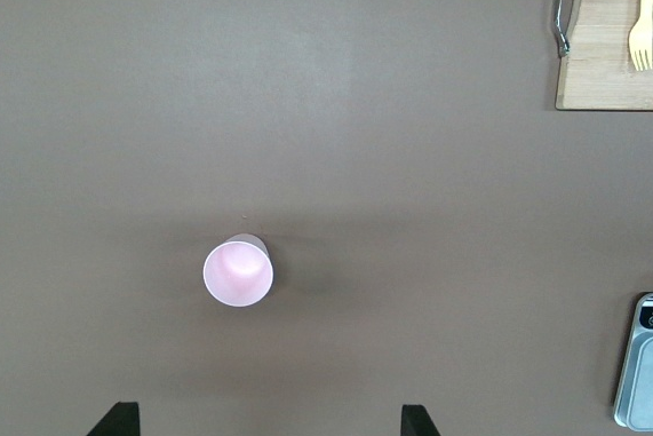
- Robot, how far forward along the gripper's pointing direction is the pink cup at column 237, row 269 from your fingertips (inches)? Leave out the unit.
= 15.6
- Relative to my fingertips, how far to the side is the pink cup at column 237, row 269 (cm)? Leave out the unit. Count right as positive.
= -7.0
